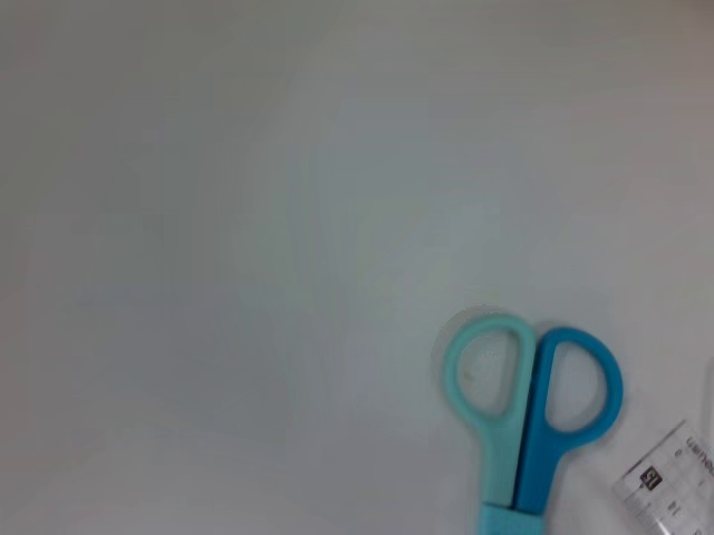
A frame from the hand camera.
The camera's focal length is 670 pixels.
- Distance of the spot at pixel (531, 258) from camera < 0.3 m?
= Yep.
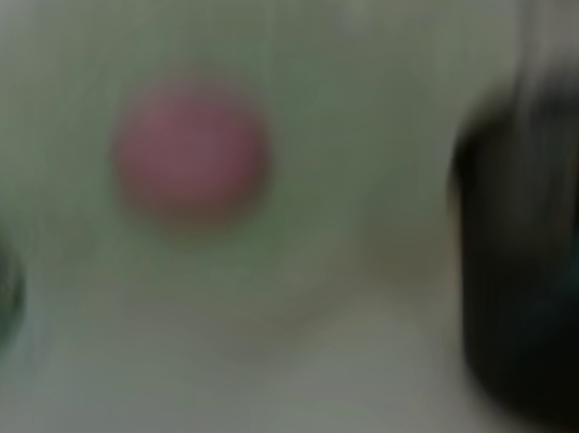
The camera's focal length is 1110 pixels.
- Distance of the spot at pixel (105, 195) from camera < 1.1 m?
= Yep.
